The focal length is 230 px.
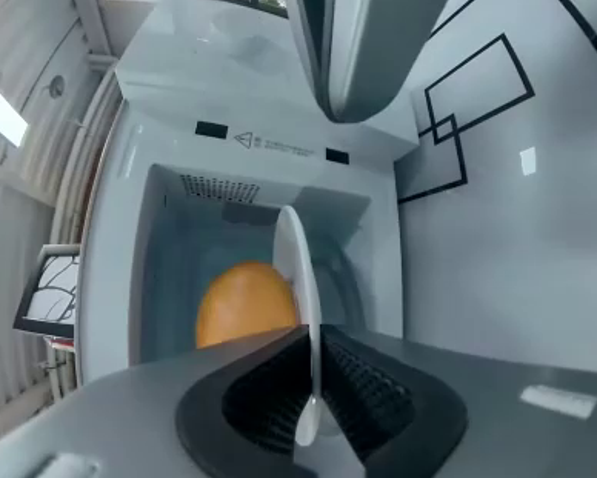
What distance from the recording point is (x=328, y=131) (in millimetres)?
169

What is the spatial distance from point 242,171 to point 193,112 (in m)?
0.056

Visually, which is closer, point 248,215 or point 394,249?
point 394,249

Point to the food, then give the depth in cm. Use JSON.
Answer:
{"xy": [239, 306], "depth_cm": 13.5}

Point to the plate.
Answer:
(294,274)

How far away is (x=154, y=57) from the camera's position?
4.48 inches

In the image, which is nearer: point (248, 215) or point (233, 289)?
point (233, 289)

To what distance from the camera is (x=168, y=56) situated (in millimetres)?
117

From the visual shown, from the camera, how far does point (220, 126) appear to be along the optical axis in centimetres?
15.7

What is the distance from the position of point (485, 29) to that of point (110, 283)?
34.3cm

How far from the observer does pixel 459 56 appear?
14.6 cm

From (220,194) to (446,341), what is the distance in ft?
0.805

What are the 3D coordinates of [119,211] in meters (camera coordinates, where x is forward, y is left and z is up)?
(0.129, 0.115, 0.016)

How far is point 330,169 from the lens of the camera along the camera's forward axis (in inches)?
7.31

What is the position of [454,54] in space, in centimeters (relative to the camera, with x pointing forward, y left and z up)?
(15.1, -14.5, 17.3)

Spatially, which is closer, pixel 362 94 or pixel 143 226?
pixel 362 94

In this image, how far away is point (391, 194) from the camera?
8.12 inches

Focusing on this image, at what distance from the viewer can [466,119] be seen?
15.2 centimetres

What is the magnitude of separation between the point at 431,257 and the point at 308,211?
0.421ft
